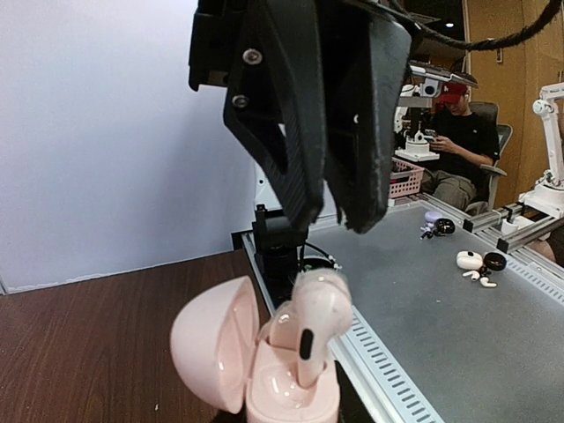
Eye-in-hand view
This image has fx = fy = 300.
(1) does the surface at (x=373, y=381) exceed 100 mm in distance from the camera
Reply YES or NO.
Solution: YES
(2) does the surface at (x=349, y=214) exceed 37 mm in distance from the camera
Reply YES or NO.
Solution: YES
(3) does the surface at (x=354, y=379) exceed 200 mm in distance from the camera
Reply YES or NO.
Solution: YES
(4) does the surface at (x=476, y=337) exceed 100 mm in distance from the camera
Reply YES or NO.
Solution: YES
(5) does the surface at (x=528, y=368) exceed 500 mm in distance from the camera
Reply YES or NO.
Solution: NO
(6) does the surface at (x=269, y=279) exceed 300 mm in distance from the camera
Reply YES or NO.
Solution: YES
